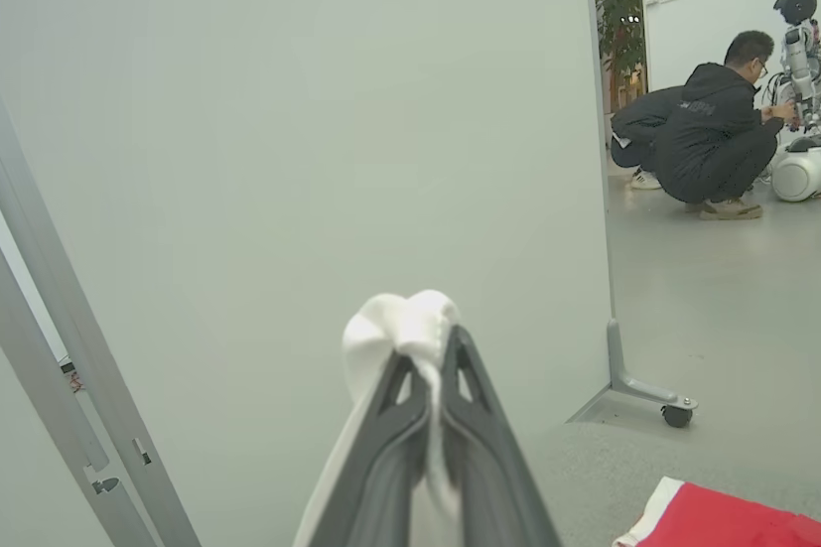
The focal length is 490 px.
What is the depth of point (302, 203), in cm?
60.9
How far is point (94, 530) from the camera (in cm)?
50.9
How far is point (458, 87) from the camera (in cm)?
71.5
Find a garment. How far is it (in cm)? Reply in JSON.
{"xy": [716, 138], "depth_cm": 231.2}
